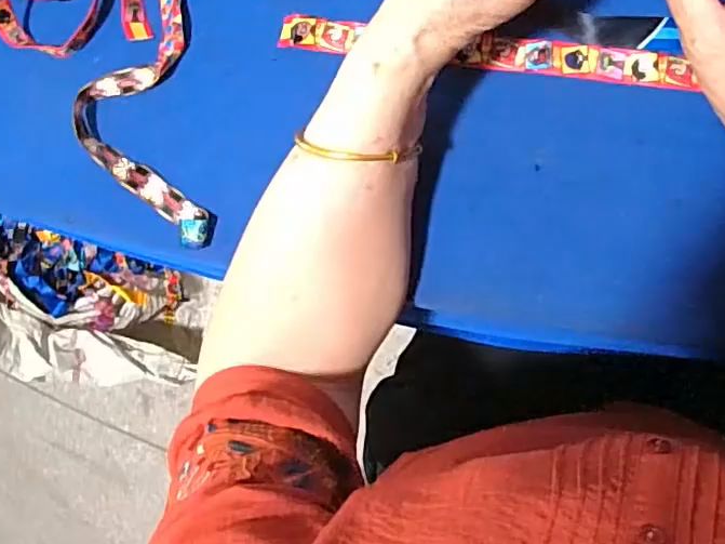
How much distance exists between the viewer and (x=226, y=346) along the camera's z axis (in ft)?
1.249

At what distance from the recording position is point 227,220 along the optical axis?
0.434 meters

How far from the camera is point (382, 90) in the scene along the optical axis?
0.311 metres

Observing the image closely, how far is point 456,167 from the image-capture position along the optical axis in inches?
15.20

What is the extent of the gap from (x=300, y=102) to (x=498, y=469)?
252 mm

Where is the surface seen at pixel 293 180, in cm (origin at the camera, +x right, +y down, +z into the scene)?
(-3.7, -4.7, 34.6)

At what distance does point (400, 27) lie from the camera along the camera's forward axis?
0.297 m

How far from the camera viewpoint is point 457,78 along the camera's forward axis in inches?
15.07

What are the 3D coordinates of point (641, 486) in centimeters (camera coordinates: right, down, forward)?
(12.9, 10.8, 28.9)

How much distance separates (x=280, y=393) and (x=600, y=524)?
0.174 meters

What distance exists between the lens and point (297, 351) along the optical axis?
366 millimetres

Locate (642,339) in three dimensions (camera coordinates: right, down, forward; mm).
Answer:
(173, 46, 390)

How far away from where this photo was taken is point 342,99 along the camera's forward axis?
32.4cm

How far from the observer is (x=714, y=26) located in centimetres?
25.9
